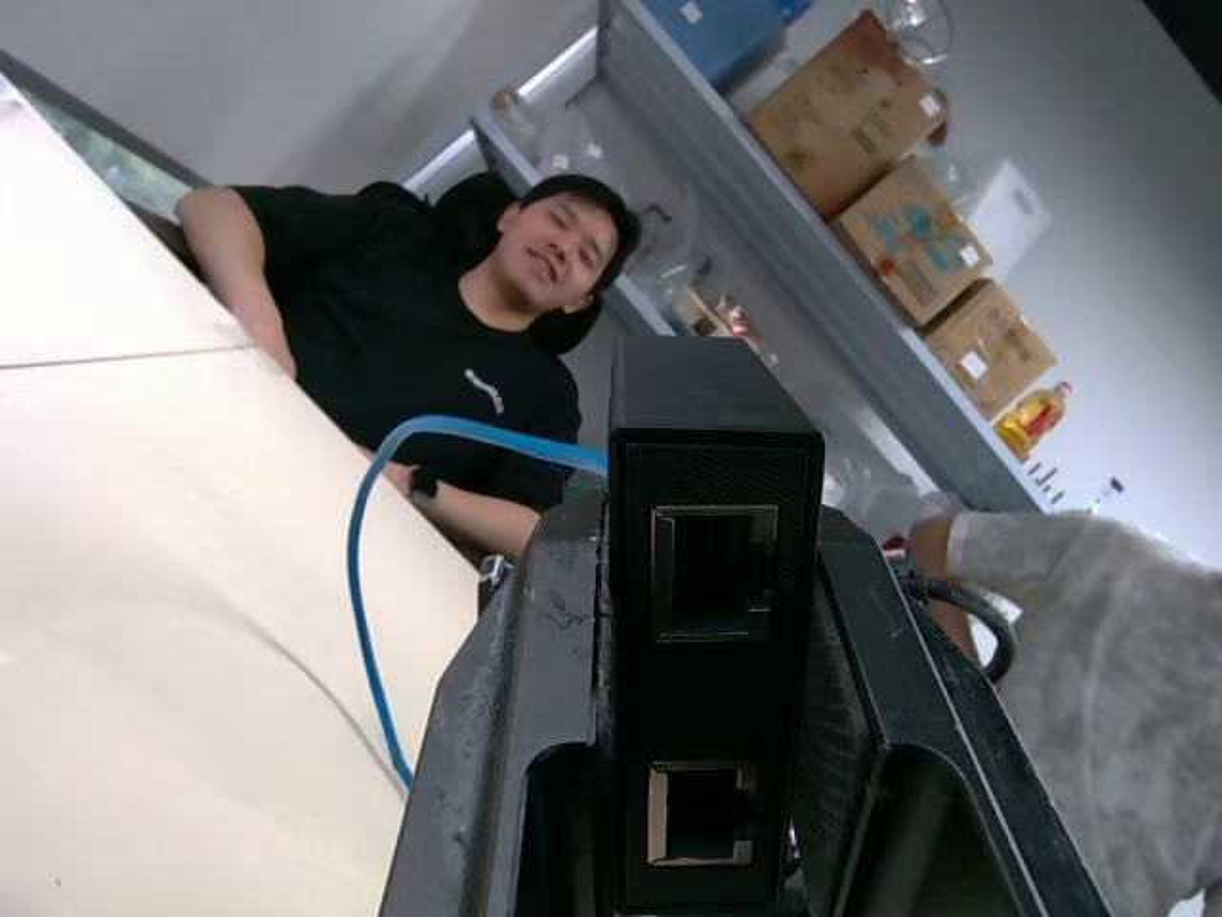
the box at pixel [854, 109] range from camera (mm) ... 1304
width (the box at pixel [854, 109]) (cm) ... 27.4
